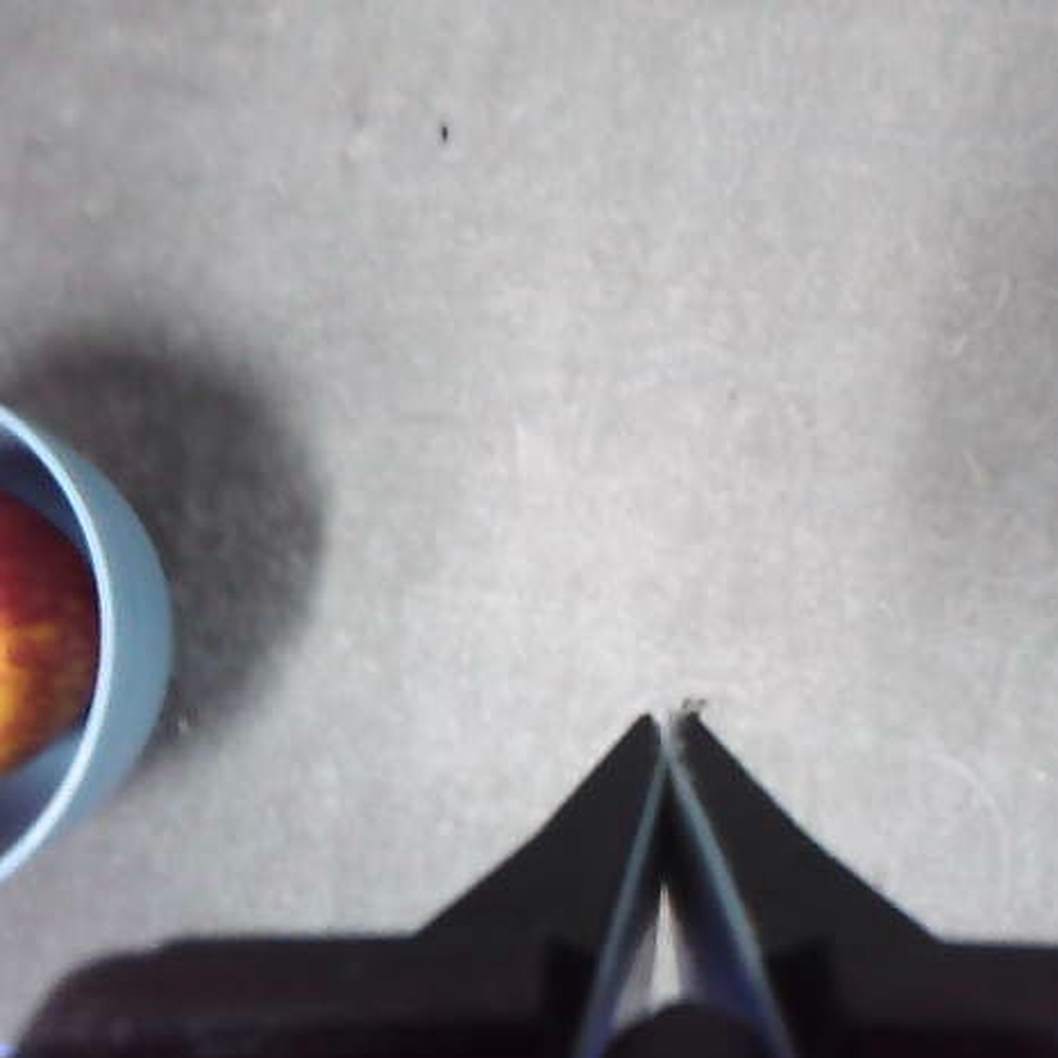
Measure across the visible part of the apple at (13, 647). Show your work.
Real size ≈ 6.1 cm
Opposite edges: (13, 498), (13, 766)
Size in pixels = 766 - 498 = 268 px
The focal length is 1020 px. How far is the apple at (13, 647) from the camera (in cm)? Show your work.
Depth = focal length * real size / size in pixels = 1020 * 6.1 / 268 = 23.2 cm
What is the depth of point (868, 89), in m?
0.261
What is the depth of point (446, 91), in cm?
27.5
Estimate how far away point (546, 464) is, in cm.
26.6
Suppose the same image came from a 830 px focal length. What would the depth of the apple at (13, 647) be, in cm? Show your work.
Depth = focal length * real size / size in pixels = 830 * 6.1 / 268 = 18.9 cm
